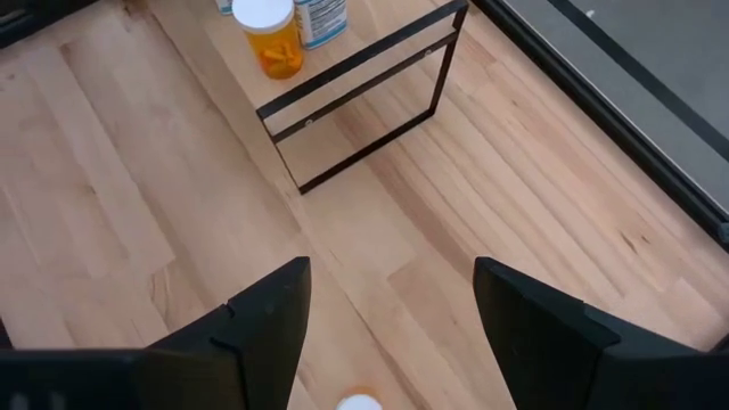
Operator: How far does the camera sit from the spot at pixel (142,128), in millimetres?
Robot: 485
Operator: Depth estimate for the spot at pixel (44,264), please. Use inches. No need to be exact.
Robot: 17
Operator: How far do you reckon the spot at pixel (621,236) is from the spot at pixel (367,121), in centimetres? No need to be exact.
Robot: 34
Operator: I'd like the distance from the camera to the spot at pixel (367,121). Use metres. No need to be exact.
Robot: 0.48
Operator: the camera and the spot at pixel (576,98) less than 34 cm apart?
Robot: nope
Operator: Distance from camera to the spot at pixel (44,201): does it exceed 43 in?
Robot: nope
